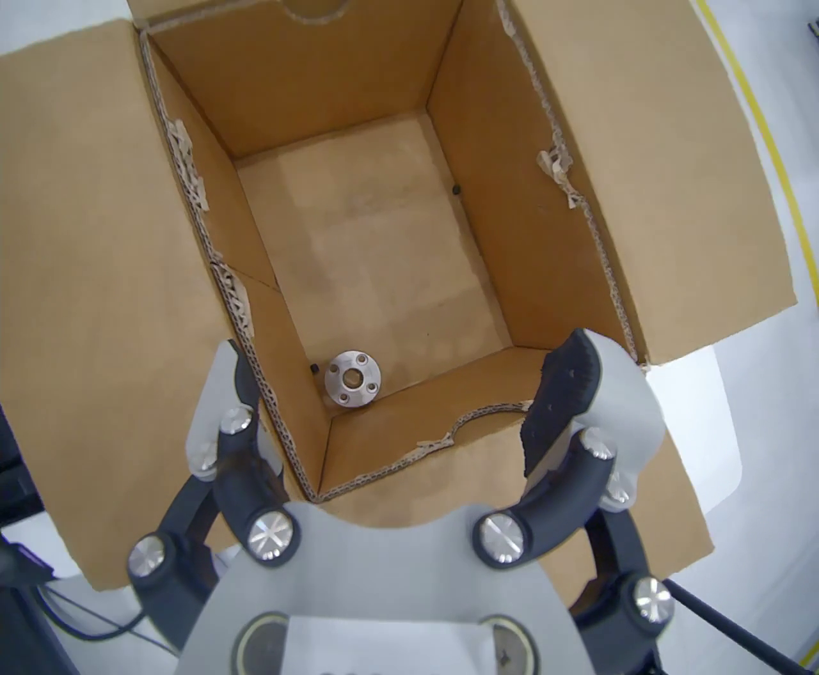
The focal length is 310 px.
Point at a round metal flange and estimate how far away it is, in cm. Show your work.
Location: (354, 373)
Opposite edges: (324, 379), (381, 379)
Apparent span = 381 − 324 = 57 px
Real span ≈ 5.5 cm
Distance from the camera = focal length × real span / apparent span = 310 × 5.5 / 57 = 29.9 cm
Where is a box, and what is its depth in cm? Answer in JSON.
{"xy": [436, 188], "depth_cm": 33.8}
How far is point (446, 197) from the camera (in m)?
0.340
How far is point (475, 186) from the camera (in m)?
0.308
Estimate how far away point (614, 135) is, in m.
0.183
